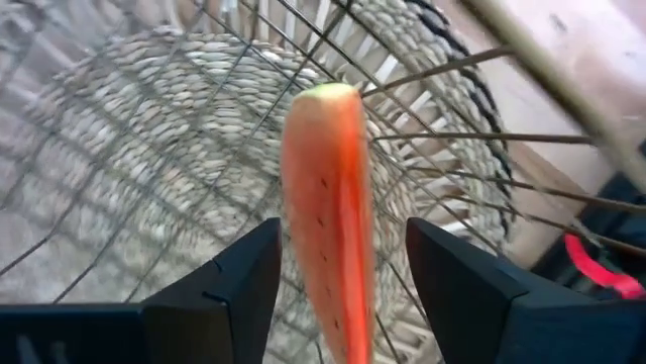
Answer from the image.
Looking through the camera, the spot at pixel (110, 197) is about 7.9 inches away.
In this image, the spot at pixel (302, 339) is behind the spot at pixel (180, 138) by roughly 1.6 inches.
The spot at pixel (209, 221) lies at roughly 8.1 inches from the camera.
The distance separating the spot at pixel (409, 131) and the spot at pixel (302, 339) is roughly 6.3 inches.
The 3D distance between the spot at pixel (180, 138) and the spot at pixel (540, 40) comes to 8.4 inches.
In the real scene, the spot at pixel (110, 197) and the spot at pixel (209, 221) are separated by 2.4 inches, point to point.
